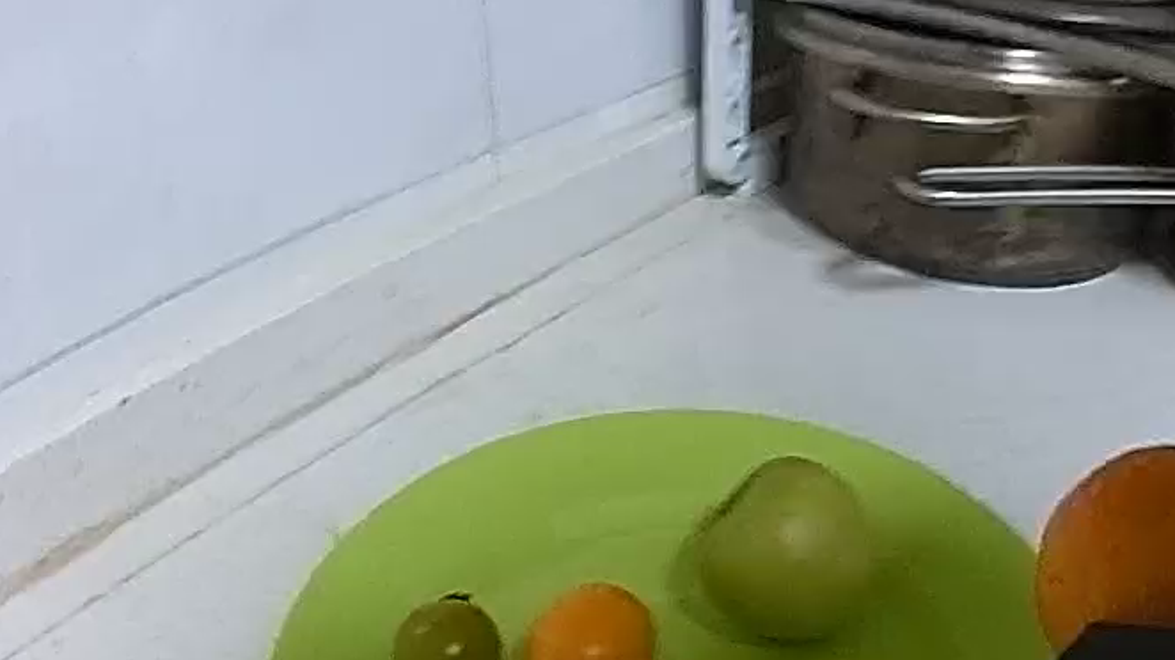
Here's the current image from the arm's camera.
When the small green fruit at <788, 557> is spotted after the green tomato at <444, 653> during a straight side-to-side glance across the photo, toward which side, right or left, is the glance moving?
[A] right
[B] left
[A]
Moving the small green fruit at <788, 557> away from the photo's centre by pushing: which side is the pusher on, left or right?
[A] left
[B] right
[A]
